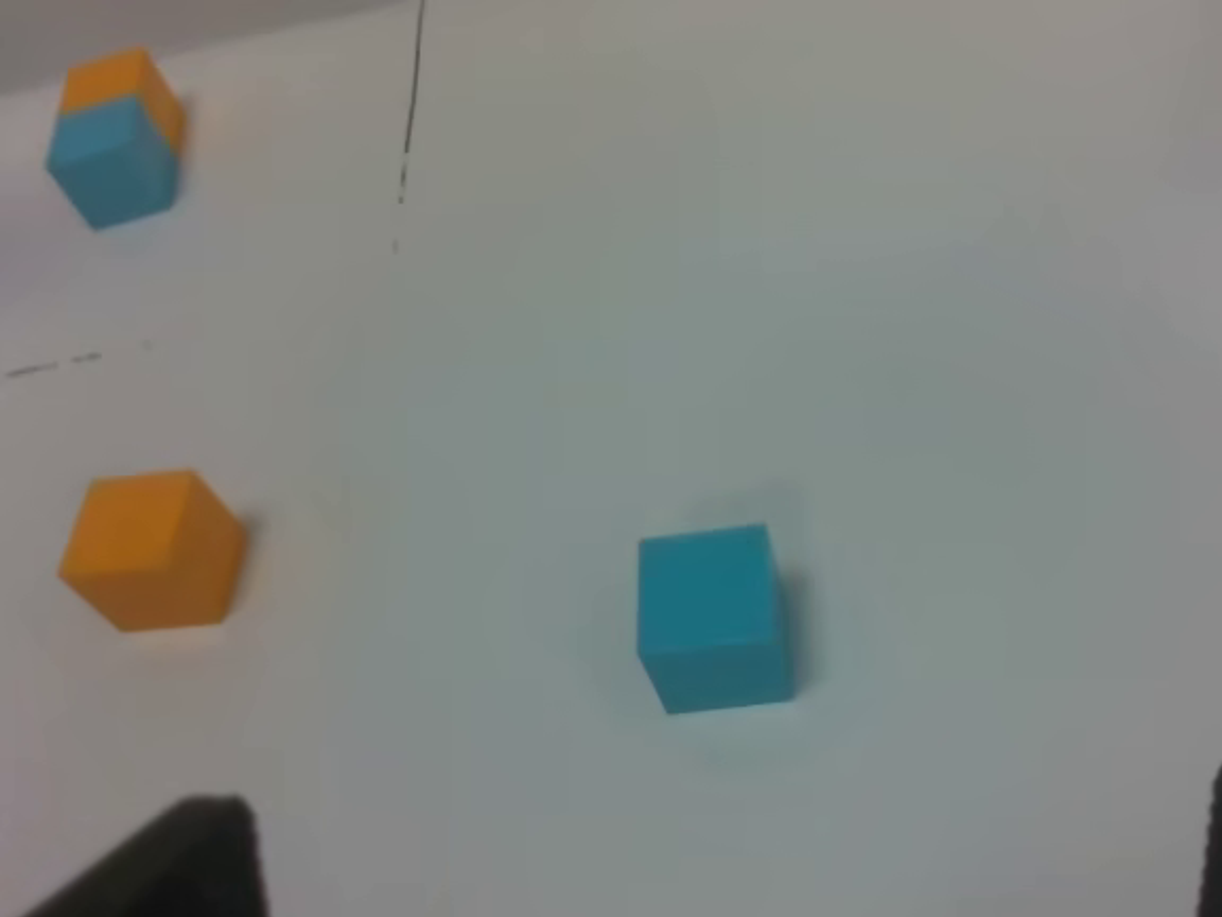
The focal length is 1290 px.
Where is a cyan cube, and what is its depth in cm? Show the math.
Location: (716, 616)
Edge pixels: (700, 533), (723, 708)
Size in pixels = sqrt((723 - 700)**2 + (708 - 533)**2) = 177 px
Actual size ~ 5.5 cm
Distance from the camera = focal length * actual size / size in pixels = 1290 * 5.5 / 177 = 40.1 cm
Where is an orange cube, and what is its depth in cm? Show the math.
Location: (149, 552)
Edge pixels: (147, 475), (160, 629)
Size in pixels = sqrt((160 - 147)**2 + (629 - 475)**2) = 155 px
Actual size ~ 5.4 cm
Distance from the camera = focal length * actual size / size in pixels = 1290 * 5.4 / 155 = 44.9 cm
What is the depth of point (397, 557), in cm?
45.9
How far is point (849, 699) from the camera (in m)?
0.394
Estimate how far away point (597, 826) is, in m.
0.386
